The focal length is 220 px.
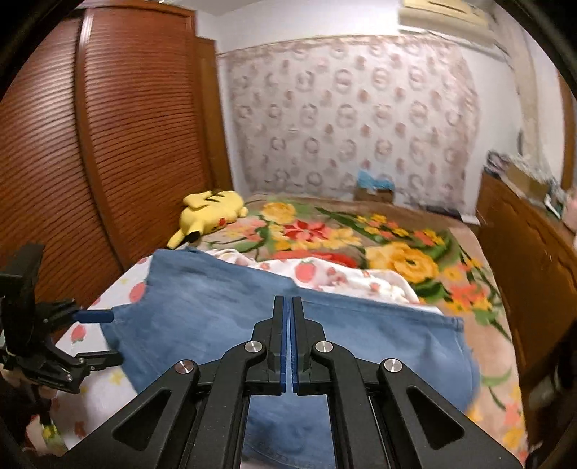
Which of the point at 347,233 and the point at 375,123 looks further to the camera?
the point at 375,123

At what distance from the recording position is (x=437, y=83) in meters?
1.121

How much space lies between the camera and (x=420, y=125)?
1.400 meters

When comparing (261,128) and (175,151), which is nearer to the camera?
(175,151)

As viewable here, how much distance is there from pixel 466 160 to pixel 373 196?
0.975 m

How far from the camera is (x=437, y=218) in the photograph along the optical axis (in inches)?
43.61

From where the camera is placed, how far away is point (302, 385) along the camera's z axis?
6.8 centimetres

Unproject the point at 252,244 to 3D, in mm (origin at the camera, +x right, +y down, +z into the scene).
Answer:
(-145, -12, 994)

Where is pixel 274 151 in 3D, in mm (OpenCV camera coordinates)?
(-107, -907, 2007)

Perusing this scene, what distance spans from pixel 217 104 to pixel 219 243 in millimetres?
1431

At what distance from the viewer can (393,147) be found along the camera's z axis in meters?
1.606

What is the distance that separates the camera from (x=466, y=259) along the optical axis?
77.4cm

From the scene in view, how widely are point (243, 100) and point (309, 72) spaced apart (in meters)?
0.698

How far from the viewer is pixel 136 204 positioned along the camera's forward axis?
808 millimetres

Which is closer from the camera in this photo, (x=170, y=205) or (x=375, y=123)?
(x=170, y=205)

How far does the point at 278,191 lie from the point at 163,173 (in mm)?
1412

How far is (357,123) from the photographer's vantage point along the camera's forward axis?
1616mm

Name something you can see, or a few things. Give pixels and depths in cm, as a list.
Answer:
- floral blanket (379, 249): 91.2 cm
